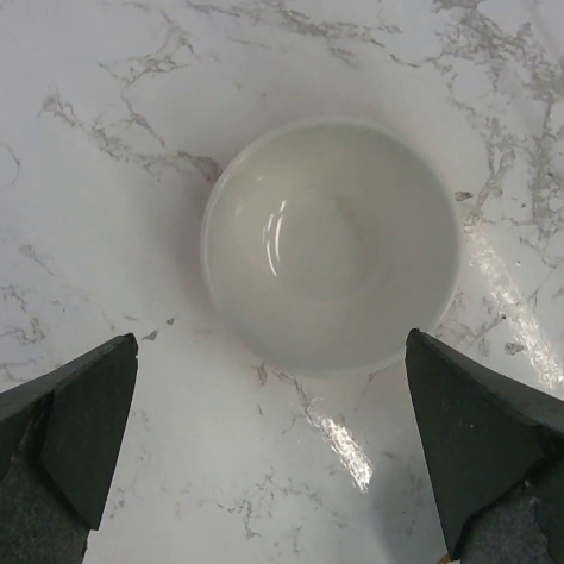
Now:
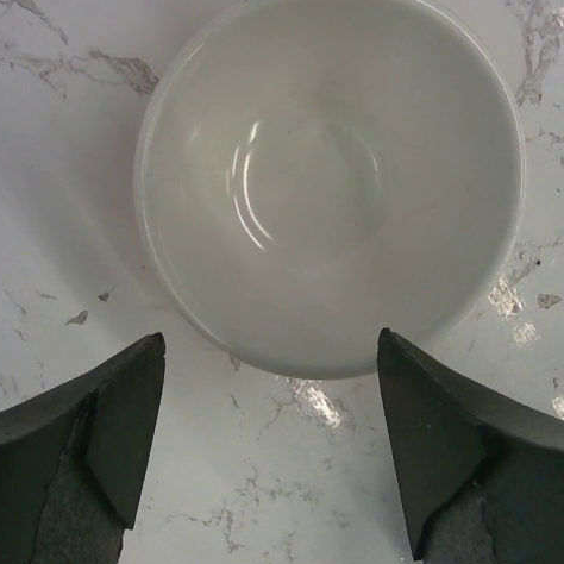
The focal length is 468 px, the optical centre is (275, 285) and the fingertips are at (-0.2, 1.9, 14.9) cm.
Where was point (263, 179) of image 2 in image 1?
[289, 236]
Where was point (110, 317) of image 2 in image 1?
[173, 336]
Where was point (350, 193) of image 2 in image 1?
[351, 251]
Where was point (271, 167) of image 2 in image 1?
[295, 229]
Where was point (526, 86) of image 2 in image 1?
[490, 184]
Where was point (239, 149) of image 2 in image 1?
[273, 216]
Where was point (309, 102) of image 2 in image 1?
[323, 189]
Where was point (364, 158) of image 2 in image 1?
[360, 228]
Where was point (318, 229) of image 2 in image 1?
[327, 275]
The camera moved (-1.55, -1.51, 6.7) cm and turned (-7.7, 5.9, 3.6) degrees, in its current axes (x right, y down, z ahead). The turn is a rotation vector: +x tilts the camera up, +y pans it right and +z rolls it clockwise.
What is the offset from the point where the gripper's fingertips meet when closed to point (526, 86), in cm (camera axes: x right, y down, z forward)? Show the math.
Match in image 1: (490, 184)
Lens distortion: small
Without the rotation = (490, 184) rotated by (7.7, -5.9, -3.6) degrees = (433, 109)
Shift in x = 433 - 526 = -93 px
Pixels from centre = 433 - 275 = 158 px
Depth = (focal length * move right - pixels from centre * move ahead) / shift = (468 * (-1.55) - 158 * 6.7) / (-93) = (-725.4 - 1058.6) / (-93) = -1784 / (-93) = 19.2 cm
Right of the camera ≈ 10.5 cm
Down from the camera ≈ -8.2 cm
From the fingertips = (right, down, depth) - fingertips = (10.5, -8.2, 19.2) - (-0.2, 1.9, 14.9) = (10.7, -10.1, 4.3) cm
Between the fingers? no
